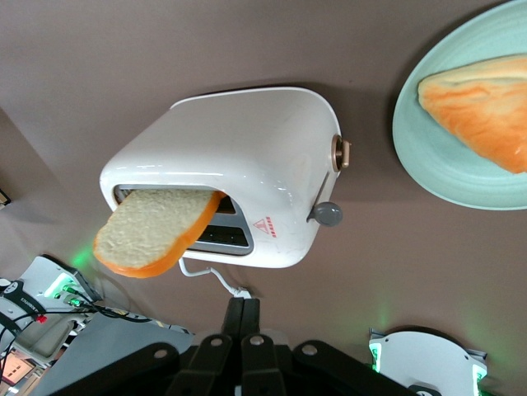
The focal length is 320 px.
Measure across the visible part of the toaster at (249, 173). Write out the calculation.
True size ~ 22.3 cm
Edge pixels: (113, 157), (334, 183)
Size in pixels = sqrt((334 - 113)**2 + (183 - 157)**2) = 223 px
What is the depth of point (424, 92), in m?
0.286
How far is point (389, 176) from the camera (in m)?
0.382
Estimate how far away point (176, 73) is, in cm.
39.6
